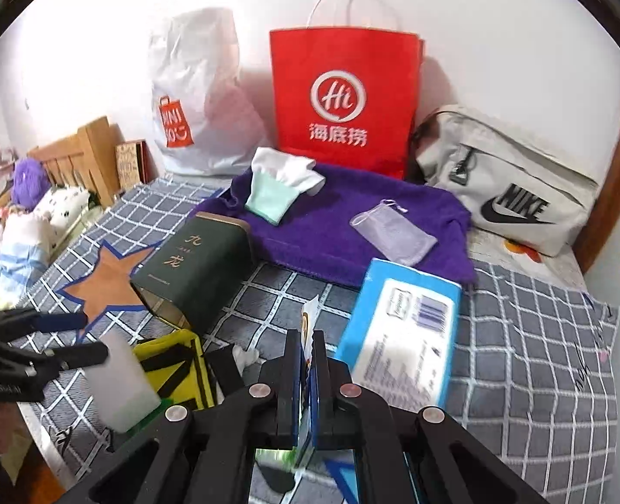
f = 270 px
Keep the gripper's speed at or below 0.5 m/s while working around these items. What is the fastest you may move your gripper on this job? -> I may move my gripper at up to 0.5 m/s.
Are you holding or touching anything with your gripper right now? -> My gripper seems to have a thin, whitish item between its black fingers, but I can't tell what it is.
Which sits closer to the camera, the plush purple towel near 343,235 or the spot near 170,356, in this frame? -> The spot near 170,356.
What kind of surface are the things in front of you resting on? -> A grey cloth with a white grid pattern.
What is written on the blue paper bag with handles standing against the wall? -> That bag is red; it says "Hi" and 海底捞.
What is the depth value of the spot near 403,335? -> 0.18 m.
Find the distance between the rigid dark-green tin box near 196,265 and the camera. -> 0.23 m.
